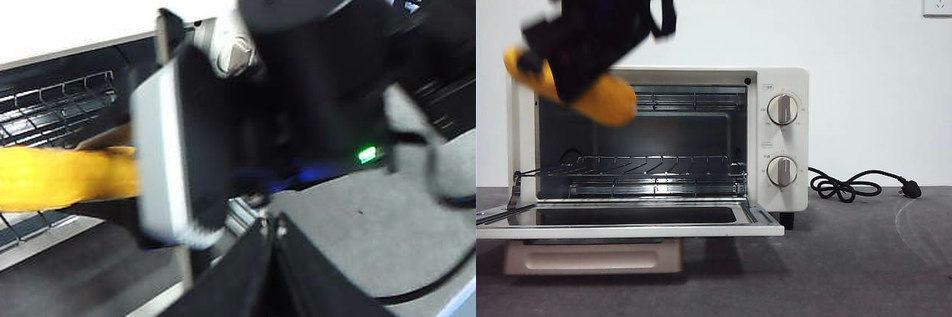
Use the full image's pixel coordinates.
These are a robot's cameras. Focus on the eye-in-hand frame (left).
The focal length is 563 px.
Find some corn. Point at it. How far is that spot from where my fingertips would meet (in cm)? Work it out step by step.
Where the fingertips would meet: at (277, 253), depth ≈ 12.3 cm
Corn: at (20, 176), depth ≈ 20.1 cm
Forward = object depth - fingertip depth = 20.1 - 12.3 = 7.8 cm
Right of the fingertips ≈ -9.0 cm
Down from the fingertips ≈ -0.9 cm
Total distance = sqrt(forward^2 + right^2 + down^2) = sqrt(7.8^2 + (-9.0)^2 + (-0.9)^2) = 11.9 cm
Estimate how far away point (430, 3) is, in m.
0.267
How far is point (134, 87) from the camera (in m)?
0.227
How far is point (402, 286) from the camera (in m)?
0.554
